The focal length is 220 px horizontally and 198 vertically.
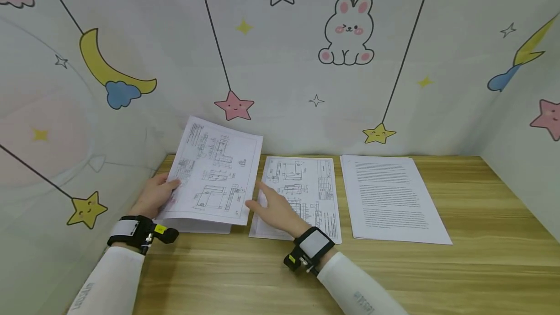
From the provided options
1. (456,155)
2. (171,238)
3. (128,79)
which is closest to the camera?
(171,238)

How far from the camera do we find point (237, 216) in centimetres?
49.7

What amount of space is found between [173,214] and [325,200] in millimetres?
367

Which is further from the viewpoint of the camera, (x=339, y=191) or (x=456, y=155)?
(x=456, y=155)

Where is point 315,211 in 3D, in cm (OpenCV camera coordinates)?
(9.0, 15.2, 56.8)

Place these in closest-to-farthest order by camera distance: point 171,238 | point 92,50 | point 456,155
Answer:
point 171,238 < point 92,50 < point 456,155

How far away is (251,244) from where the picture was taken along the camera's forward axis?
0.511 m

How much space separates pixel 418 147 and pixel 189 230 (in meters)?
0.685

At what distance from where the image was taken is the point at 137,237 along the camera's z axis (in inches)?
16.04

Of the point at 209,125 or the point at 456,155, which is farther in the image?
the point at 456,155

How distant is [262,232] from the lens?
524mm

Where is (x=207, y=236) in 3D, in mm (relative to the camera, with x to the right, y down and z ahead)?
(-170, 205, 528)

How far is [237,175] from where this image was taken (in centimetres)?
59.1

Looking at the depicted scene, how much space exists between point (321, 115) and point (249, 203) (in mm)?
333

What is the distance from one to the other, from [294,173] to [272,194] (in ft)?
0.652

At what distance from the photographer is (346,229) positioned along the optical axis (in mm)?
527

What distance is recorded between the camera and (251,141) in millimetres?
648

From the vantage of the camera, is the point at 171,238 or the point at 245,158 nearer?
the point at 171,238

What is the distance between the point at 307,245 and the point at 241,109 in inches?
16.25

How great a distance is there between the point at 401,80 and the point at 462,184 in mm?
370

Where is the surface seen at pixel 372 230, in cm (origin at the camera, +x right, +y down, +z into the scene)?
(21.4, 18.8, 51.9)

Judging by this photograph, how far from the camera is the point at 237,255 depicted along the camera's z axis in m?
0.491

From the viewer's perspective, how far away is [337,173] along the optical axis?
66.3 centimetres
